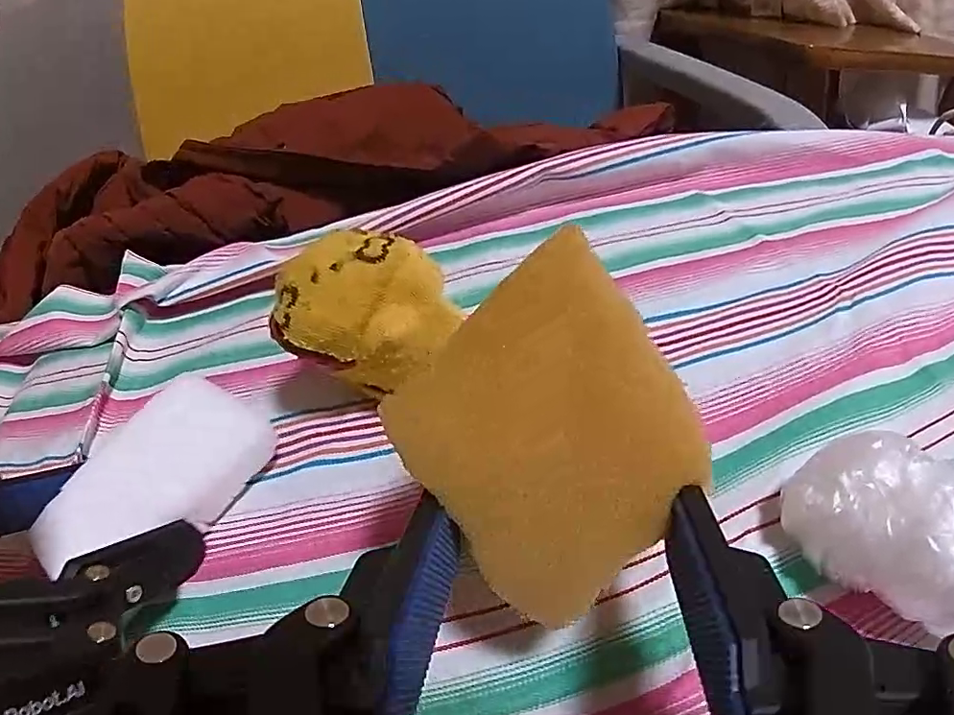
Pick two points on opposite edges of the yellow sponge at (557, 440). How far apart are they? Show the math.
Actual size ≈ 6.1 cm
Endpoints: (470, 316), (636, 553)
Size in pixels = √((636 - 470)² + (553 - 316)²) = 289 px
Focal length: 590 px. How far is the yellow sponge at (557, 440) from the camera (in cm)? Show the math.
Distance = focal length × actual size / size in pixels = 590 × 6.1 / 289 = 12.5 cm
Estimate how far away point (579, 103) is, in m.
0.843
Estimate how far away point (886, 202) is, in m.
0.326
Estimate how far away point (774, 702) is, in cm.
6.2
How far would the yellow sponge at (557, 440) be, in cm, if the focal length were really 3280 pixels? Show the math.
Distance = focal length × actual size / size in pixels = 3280 × 6.1 / 289 = 69.2 cm
